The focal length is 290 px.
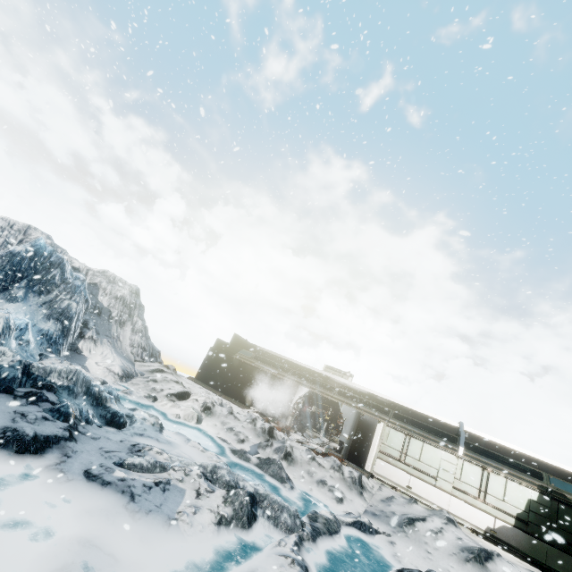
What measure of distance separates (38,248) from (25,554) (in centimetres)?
1821

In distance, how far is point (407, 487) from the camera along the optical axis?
14.7 m

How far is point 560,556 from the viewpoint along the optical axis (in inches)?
465

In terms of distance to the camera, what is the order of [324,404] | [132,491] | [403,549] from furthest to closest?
[324,404], [403,549], [132,491]

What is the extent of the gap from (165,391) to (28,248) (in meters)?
11.4

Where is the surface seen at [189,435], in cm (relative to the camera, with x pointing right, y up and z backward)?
(-430, -670, -1280)

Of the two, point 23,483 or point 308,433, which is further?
point 308,433

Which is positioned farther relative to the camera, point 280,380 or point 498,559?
point 280,380

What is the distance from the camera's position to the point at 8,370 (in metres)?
7.22

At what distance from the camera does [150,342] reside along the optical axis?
2231 cm

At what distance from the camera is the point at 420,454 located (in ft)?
49.7

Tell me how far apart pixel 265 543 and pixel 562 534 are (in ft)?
45.8

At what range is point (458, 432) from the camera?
55.5ft

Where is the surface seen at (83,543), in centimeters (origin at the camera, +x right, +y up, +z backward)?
(-304, -388, -430)

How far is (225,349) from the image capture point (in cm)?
2378

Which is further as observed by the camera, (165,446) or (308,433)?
(308,433)

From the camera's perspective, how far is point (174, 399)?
1541 centimetres

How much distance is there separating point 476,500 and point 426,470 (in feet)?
7.36

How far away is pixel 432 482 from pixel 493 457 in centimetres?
696

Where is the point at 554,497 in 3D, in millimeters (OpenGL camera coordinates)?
(11878, -9348, -12648)

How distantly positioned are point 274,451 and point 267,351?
1184 cm

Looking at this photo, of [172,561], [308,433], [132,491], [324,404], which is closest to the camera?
[172,561]

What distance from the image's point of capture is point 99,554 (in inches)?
167
